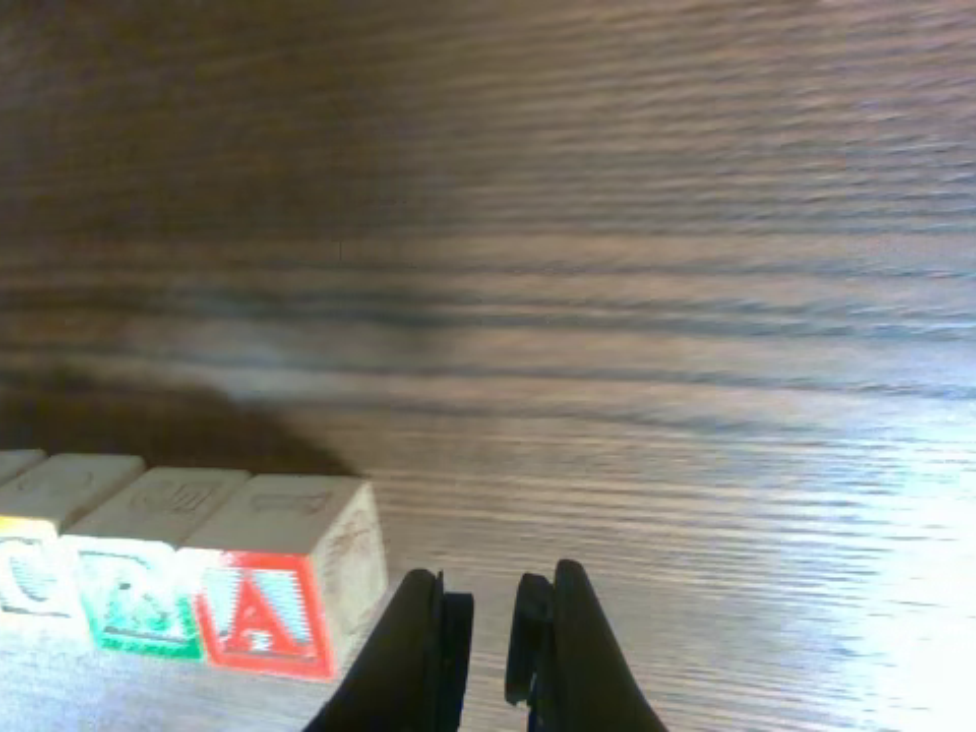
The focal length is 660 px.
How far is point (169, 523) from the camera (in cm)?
14.0
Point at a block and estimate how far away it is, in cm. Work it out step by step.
Position in the image: (285, 568)
Edge pixels: (282, 476), (282, 674)
Span in the image = 674 - 476 = 198 px
Physical span ≈ 4.1 cm
Distance = focal length · physical span / span in the image = 660 · 4.1 / 198 = 13.7 cm
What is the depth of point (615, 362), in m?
0.127
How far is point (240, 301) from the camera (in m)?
0.144
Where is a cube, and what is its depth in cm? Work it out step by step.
Position in the image: (123, 541)
Edge pixels: (118, 649), (165, 467)
Span in the image = √((165 - 118)² + (649 - 467)²) = 188 px
Physical span ≈ 4.1 cm
Distance = focal length · physical span / span in the image = 660 · 4.1 / 188 = 14.4 cm
